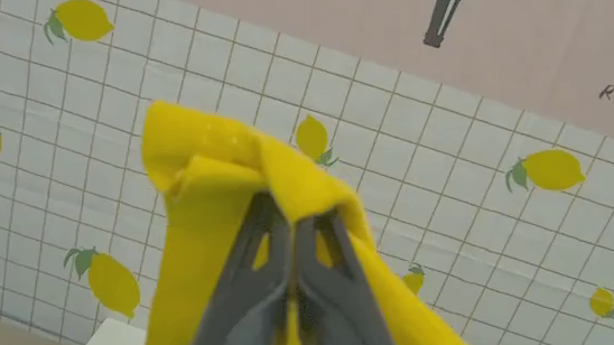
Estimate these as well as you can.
How far away does the point at 342,98 sit from the point where this was shot? 0.650 m
How far away does the point at 235,70 sit from the point where this was shot? 0.646 m
How far away does the point at 372,70 sit from the point where this was shot? 0.637 m
How far away does the point at 121,317 sit from the point where this was shot? 0.784 m
How far away does the point at 551,94 sit from the point where this was shot? 0.632 m
How far away does the point at 347,118 sit from the point where this was shot? 0.657 m
What's the depth of the point at 76,289 in this frame? 0.773 m
